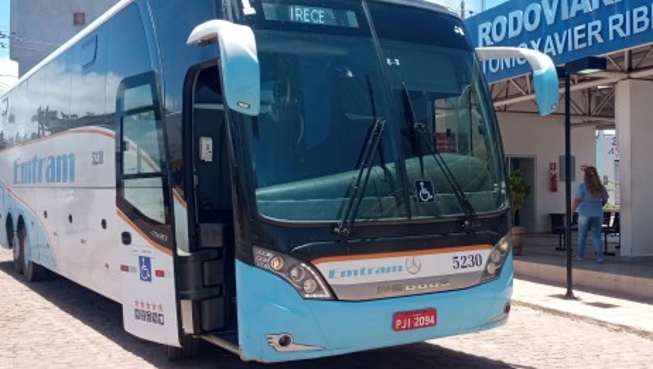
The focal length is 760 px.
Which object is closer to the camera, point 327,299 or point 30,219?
point 327,299

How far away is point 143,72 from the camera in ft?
23.4

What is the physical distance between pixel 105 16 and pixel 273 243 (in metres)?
4.44

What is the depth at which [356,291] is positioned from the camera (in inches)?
222

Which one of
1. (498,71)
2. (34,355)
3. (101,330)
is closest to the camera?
(34,355)

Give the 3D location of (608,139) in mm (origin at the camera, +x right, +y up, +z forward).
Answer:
(14468, 2320, 38287)

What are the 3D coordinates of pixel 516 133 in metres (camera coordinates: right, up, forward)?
(5.20, 1.39, 20.51)

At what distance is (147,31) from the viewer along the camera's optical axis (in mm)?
7093

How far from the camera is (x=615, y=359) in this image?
24.6ft

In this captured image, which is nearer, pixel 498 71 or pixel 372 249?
pixel 372 249

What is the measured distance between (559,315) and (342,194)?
219 inches

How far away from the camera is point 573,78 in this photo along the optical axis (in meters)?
14.4

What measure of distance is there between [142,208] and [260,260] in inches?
78.8

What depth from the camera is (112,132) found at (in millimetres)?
7952

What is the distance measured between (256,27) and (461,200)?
83.9 inches

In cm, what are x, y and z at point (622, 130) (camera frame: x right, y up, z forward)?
(547, 99, 1377)

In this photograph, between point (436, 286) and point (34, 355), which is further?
point (34, 355)

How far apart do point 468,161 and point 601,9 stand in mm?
6930

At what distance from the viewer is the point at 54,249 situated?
10.9 metres

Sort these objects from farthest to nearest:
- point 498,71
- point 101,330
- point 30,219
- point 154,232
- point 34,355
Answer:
point 498,71 → point 30,219 → point 101,330 → point 34,355 → point 154,232

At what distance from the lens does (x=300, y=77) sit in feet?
19.0

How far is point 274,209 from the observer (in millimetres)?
5480

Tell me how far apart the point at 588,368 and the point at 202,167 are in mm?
4081
